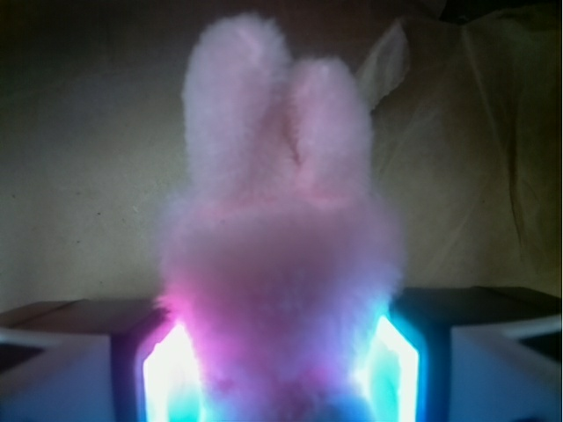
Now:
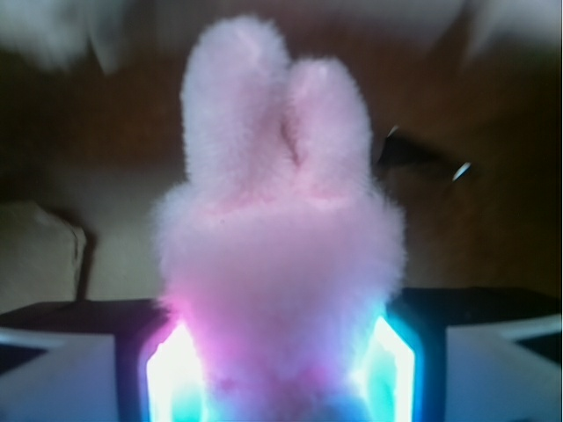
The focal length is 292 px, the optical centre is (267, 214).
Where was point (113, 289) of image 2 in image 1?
[13, 290]
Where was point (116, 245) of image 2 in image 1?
[11, 207]
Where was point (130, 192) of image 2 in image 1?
[30, 105]
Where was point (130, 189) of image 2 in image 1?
[30, 100]
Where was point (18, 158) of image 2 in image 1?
out of view
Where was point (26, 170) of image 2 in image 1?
out of view
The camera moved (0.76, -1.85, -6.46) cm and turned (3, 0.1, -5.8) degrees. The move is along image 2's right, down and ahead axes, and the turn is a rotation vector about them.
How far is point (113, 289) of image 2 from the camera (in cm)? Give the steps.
Same point in image 1: (13, 290)
Lens distortion: too large to triangulate
Depth ≈ 12.6 cm
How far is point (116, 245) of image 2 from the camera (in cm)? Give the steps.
Same point in image 1: (11, 207)
Lens distortion: too large to triangulate
Depth ≈ 12.8 cm
